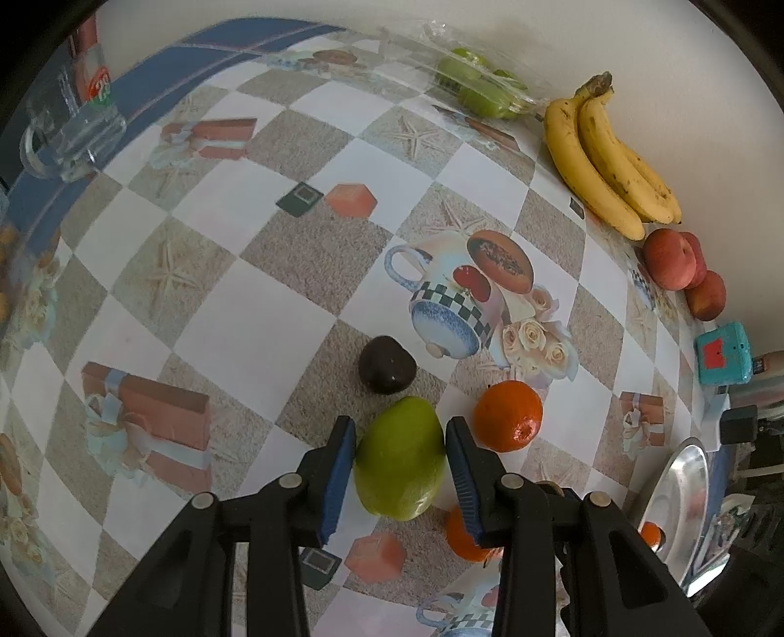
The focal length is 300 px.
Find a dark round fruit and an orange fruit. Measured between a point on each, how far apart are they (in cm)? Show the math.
Dark round fruit: at (387, 368), depth ≈ 13.3 cm
Orange fruit: at (507, 414), depth ≈ 13.4 cm
Offset in the image plane ≈ 6.1 cm
Depth offset = 13.4 − 13.3 = 0.1 cm
Total distance = √(offset in the image plane² + depth offset²) = √(6.1² + 0.1²) = 6.1 cm
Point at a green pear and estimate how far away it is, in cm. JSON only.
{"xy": [401, 452], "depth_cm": 11.1}
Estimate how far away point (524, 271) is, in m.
0.19
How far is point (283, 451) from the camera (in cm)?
13.0
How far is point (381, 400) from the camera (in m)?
0.15
